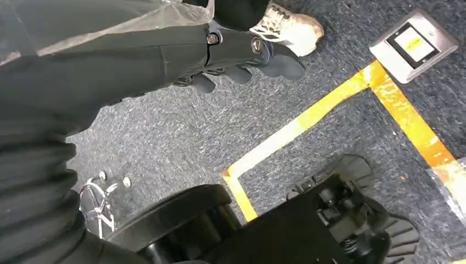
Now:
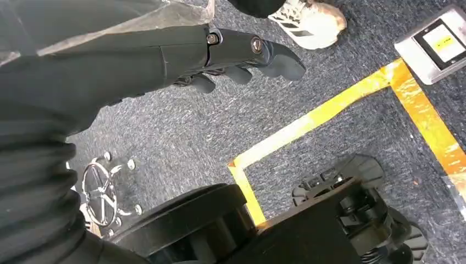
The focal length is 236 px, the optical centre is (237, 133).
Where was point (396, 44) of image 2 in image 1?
[371, 48]
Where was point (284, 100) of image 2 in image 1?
[271, 108]
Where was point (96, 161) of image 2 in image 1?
[92, 181]
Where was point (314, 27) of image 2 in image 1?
[293, 36]
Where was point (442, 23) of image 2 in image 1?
[410, 26]
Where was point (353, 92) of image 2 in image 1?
[335, 95]
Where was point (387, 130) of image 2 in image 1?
[371, 129]
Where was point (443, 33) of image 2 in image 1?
[412, 35]
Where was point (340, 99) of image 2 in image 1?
[325, 103]
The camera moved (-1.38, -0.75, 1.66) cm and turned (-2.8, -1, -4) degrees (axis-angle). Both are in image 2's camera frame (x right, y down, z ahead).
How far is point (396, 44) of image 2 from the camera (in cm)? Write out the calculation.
Match in image 1: (371, 48)
Lens distortion: small
Corrected for the turn = (371, 48) rotated by (2.8, 1, 4) degrees = (385, 44)
Disparity in x = 385 - 396 = -11 px
Pixels from centre = 385 - 237 = 148 px
Depth = (focal length * move right - pixels from centre * move ahead) / disparity = (236 * (-1.38) - 148 * 1.66) / (-11) = (-325.68 - 245.68) / (-11) = -571.36 / (-11) = 51.9 cm
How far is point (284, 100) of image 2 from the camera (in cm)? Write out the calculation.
Match in image 1: (271, 108)
Lens distortion: small
Corrected for the turn = (271, 108) rotated by (2.8, 1, 4) degrees = (278, 99)
Disparity in x = 278 - 284 = -6 px, too small to triangulate
Estimated depth ~ 65.5 cm
